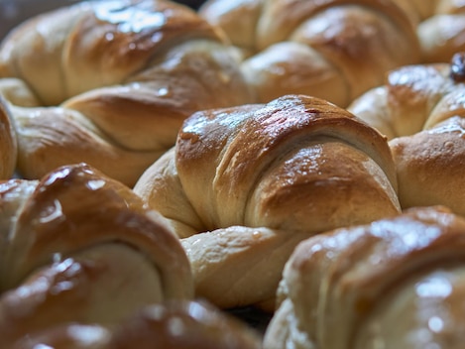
Q1. The baked pastry at (x=267, y=188): how wide?
A1. That'd be about 7.5 cm.

Q2. Give me the range from the camera to the baked pastry at (x=267, y=188).
A2. About 38.8 cm from the camera.

